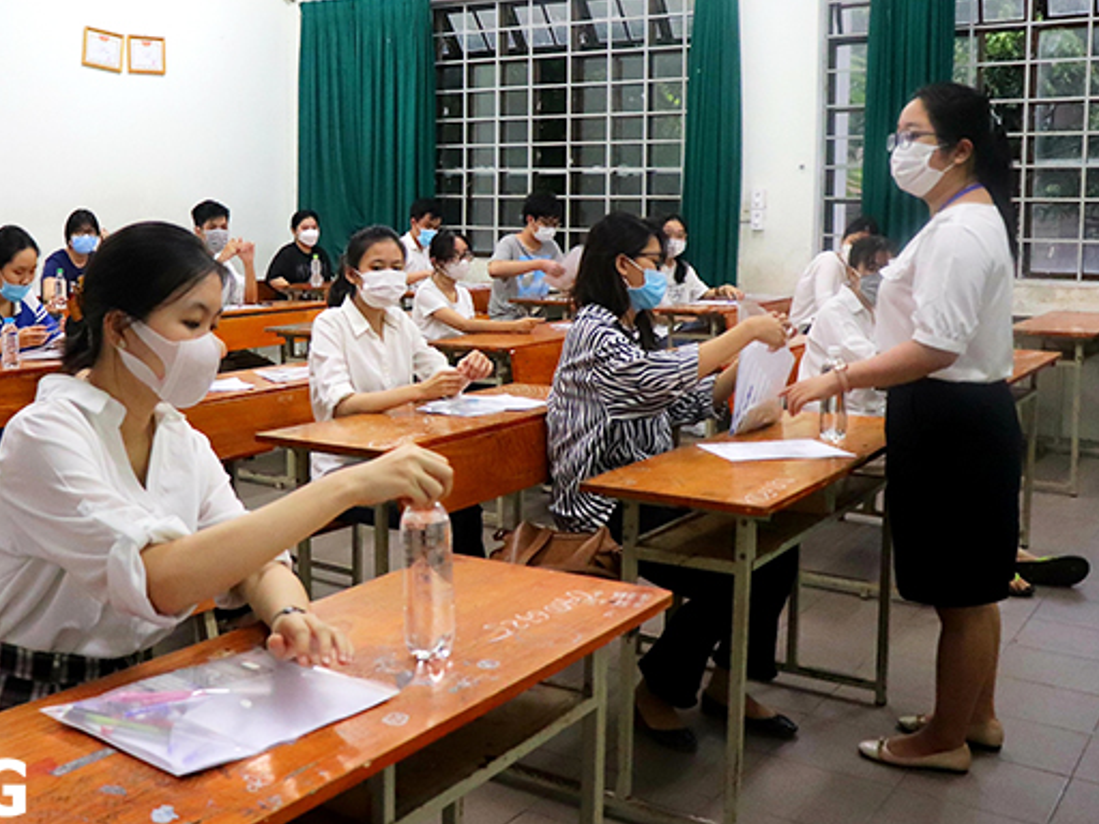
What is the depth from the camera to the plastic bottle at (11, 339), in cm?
416.8
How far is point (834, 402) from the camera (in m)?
2.980
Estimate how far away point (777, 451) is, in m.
2.781
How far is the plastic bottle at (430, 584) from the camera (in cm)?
149.9
